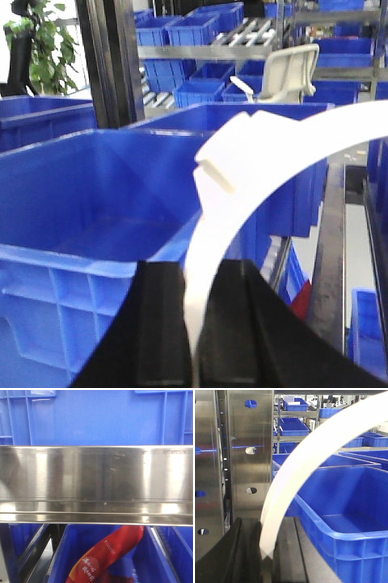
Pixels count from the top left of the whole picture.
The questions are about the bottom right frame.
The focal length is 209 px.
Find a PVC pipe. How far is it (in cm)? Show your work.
Position in the image: (289, 477)
Edge pixels: (262, 526), (385, 391)
Span in the image = √((385 - 262)² + (526 - 391)²) = 183 px
Physical span ≈ 7.7 cm
Depth = focal length × physical span / span in the image = 209 × 7.7 / 183 = 8.8 cm
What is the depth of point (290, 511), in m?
0.309
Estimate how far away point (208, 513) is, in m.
0.242
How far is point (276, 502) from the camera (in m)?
0.096
